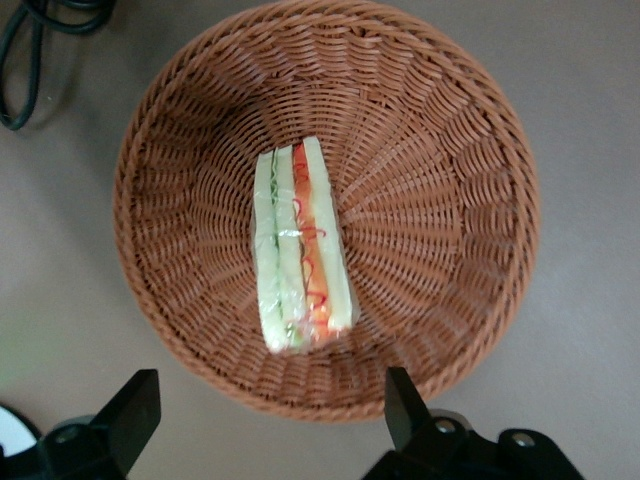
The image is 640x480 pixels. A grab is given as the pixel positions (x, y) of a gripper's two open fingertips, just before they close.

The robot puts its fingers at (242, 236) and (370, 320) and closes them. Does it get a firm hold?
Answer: No

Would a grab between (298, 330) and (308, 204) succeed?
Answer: No

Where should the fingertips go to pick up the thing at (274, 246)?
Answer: [[231, 261], [363, 233]]

